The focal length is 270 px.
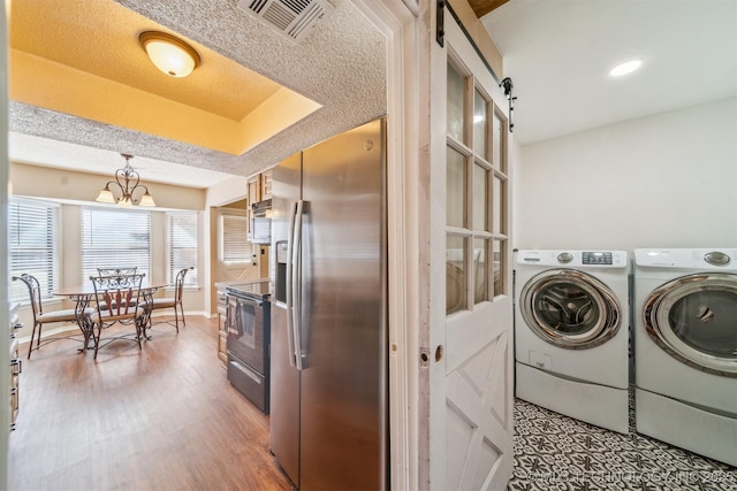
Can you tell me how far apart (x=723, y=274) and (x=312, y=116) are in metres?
2.75

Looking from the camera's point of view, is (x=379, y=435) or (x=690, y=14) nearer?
(x=379, y=435)

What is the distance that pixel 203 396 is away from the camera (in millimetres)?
2422

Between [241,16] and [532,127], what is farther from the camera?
[532,127]

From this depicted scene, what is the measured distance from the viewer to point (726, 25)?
1304mm

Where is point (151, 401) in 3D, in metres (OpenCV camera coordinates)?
(-1.89, 1.36, 2.33)

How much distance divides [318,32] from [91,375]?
12.8 ft

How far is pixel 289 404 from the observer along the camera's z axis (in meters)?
1.52

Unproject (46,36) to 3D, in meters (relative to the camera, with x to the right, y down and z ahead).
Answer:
(-1.81, -1.18, 1.51)

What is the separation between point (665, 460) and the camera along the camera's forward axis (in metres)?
1.67

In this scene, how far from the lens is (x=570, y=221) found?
2.63 meters

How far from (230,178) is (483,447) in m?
4.73

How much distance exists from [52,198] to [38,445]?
12.3 feet

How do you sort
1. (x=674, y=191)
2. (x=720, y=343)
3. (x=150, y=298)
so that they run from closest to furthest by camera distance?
(x=720, y=343) < (x=674, y=191) < (x=150, y=298)

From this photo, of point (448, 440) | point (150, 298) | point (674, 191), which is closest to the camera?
point (448, 440)

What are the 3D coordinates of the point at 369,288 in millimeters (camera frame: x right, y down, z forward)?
(2, 170, 1067)

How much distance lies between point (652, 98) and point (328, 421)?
3.05 metres

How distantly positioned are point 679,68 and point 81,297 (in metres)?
6.13

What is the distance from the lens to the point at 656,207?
2225 mm

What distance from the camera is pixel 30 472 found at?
160 cm

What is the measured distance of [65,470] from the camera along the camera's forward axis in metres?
1.61

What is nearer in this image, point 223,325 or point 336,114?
point 336,114

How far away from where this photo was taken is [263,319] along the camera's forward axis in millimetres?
2111
